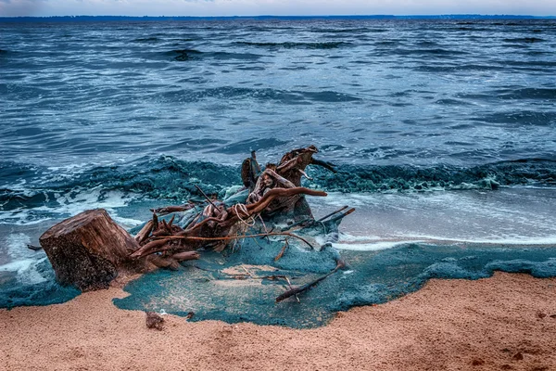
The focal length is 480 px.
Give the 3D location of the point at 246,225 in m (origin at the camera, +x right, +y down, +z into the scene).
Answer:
(-0.26, 0.33, 3.97)

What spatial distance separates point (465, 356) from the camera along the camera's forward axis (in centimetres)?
245

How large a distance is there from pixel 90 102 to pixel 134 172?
7.96m

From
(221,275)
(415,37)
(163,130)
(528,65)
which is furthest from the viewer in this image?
(415,37)

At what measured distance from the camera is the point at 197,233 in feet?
12.5

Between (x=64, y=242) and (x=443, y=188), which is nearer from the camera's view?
(x=64, y=242)

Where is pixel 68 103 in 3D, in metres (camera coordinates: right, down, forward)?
(-6.07, -2.37, 13.92)

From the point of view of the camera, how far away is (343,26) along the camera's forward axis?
7625 centimetres

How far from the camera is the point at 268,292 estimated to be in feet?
10.9

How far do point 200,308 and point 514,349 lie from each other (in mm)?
1834

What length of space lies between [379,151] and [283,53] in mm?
21973

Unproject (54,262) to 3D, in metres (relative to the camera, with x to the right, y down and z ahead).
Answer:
(-1.52, 0.52, 3.28)

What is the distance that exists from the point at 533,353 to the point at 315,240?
2.08 metres

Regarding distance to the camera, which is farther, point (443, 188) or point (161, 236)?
point (443, 188)

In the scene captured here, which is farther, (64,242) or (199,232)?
(199,232)

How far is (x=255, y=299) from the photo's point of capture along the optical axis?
10.6 ft

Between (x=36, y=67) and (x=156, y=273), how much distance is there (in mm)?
22957

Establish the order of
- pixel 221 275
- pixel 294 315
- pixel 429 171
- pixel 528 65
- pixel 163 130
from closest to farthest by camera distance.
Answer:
pixel 294 315
pixel 221 275
pixel 429 171
pixel 163 130
pixel 528 65

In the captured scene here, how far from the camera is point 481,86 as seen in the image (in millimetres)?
15898

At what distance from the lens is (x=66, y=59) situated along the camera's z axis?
25.7m

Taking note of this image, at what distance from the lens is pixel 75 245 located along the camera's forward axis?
3.13m

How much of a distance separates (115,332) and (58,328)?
14.1 inches

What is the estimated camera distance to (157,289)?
3316 mm
